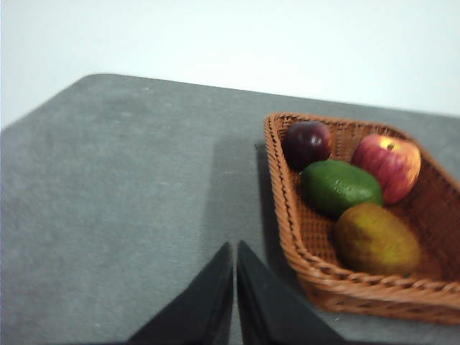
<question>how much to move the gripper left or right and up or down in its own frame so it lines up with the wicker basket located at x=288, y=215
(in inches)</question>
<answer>Right: 1.6 inches / down: 1.9 inches.</answer>
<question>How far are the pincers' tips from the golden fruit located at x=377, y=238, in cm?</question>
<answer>17.2 centimeters.</answer>
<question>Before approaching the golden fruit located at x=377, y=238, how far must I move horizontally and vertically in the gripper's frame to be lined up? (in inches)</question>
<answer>Right: 4.3 inches / down: 2.6 inches.</answer>
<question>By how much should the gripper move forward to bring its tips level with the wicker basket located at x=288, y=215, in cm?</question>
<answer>11.9 centimeters.</answer>
